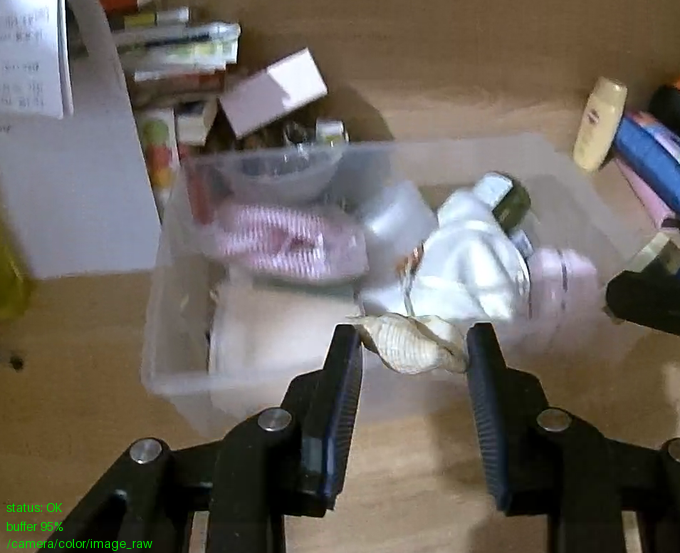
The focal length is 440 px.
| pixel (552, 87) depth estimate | 372 mm |
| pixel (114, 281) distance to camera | 290 mm |
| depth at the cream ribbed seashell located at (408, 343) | 119 mm |
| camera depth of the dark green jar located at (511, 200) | 273 mm |
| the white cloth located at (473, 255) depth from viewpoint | 220 mm |
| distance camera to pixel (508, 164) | 302 mm |
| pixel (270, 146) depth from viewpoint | 298 mm |
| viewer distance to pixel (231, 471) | 72 mm |
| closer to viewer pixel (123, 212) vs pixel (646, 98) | pixel (123, 212) |
